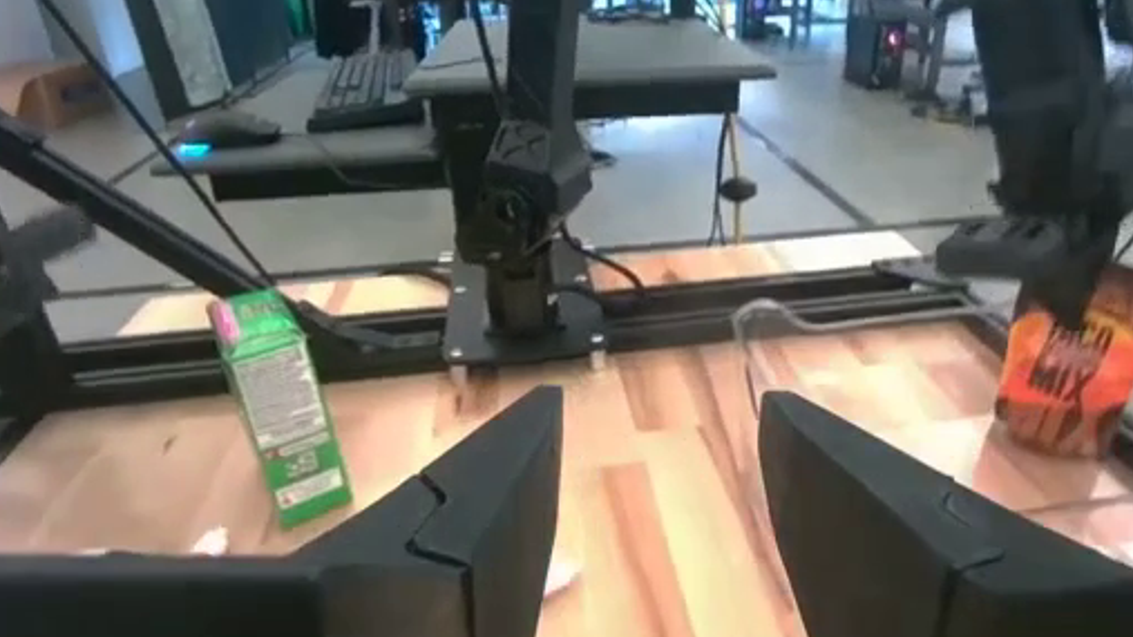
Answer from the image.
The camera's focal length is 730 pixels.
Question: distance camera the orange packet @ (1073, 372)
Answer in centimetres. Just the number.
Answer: 43.0

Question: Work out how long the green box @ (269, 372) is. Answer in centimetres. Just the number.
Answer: 13.6

